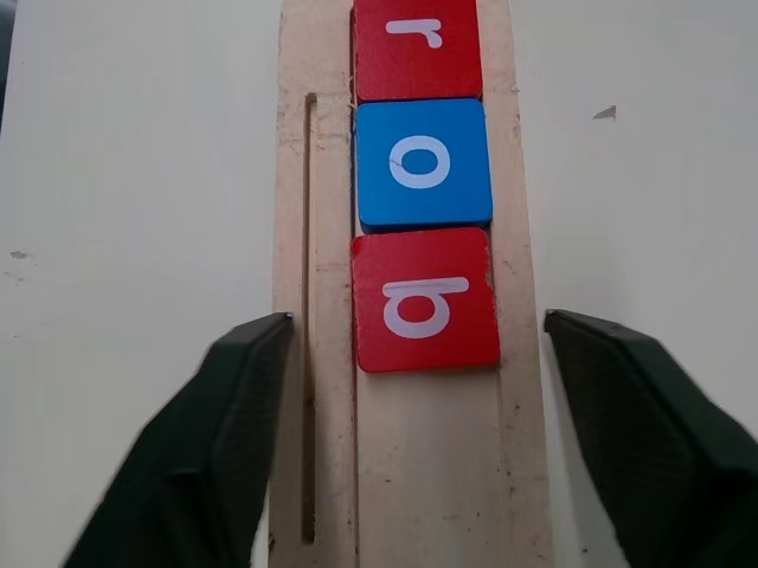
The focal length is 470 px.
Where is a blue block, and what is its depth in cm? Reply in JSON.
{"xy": [422, 159], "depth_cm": 10.3}
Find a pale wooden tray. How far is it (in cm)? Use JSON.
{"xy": [417, 470], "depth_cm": 9.5}
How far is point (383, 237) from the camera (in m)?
0.100
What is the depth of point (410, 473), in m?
0.095
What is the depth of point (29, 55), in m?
0.134
